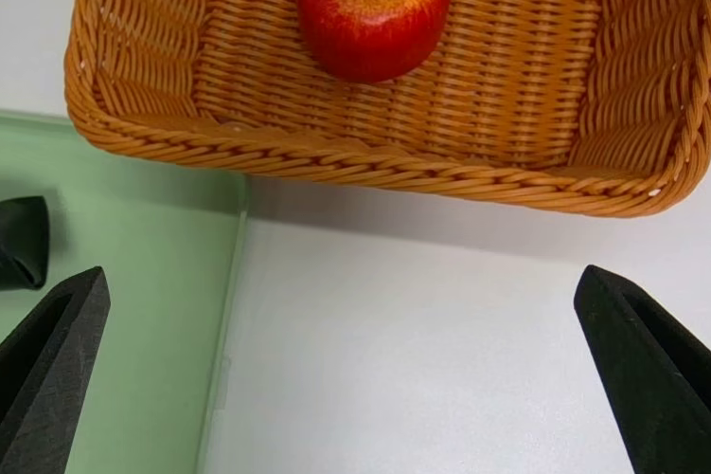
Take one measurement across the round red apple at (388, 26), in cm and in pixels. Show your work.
Real size ≈ 7.0 cm
Edges: (299, 26), (443, 26)
Apparent size = 443 - 299 = 144 px
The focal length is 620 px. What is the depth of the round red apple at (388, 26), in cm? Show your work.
Distance = focal length · real size / apparent size = 620 · 7.0 / 144 = 30.1 cm
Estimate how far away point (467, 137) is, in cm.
34.4
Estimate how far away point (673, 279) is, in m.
0.338
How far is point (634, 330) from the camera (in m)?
0.098
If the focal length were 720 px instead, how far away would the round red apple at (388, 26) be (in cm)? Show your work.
Distance = focal length · real size / apparent size = 720 · 7.0 / 144 = 35.0 cm
